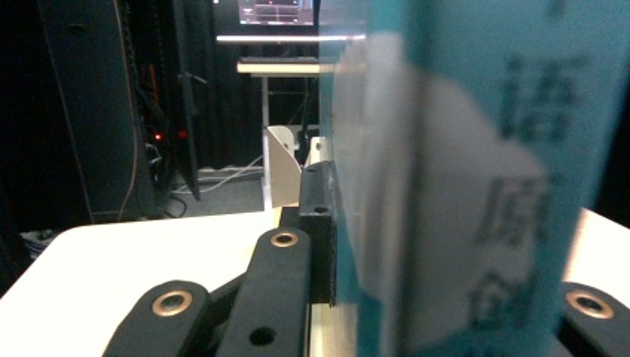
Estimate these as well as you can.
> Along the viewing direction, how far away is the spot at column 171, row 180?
1797 millimetres.
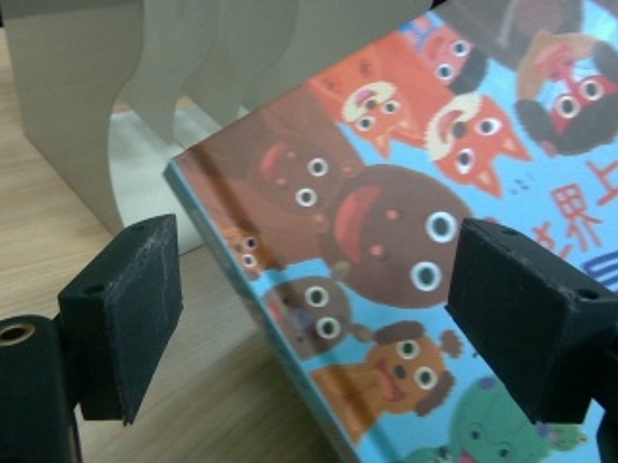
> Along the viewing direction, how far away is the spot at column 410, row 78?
133 millimetres.
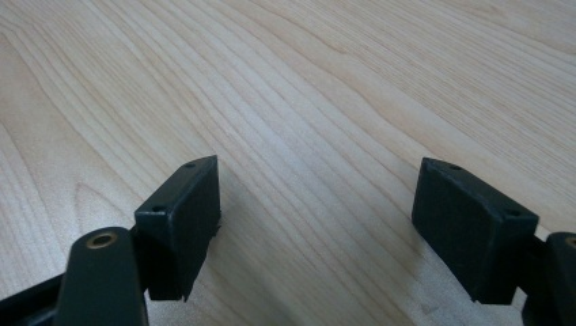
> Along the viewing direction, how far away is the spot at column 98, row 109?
128 millimetres.
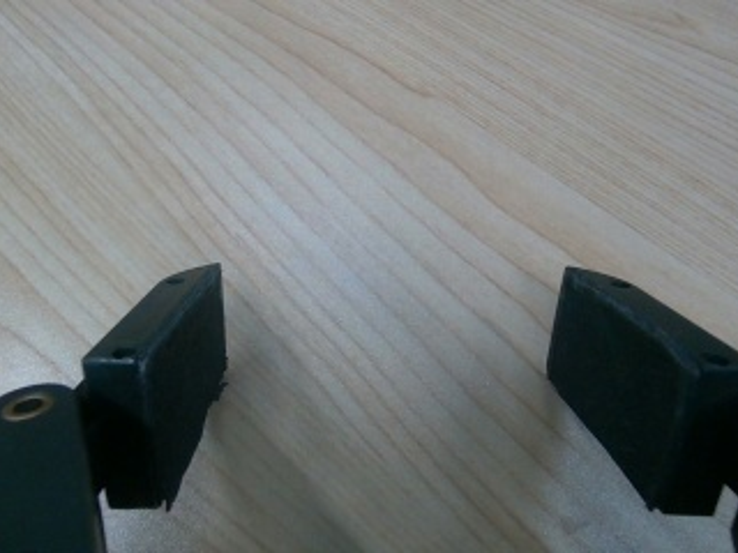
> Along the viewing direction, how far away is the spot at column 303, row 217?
127 millimetres.
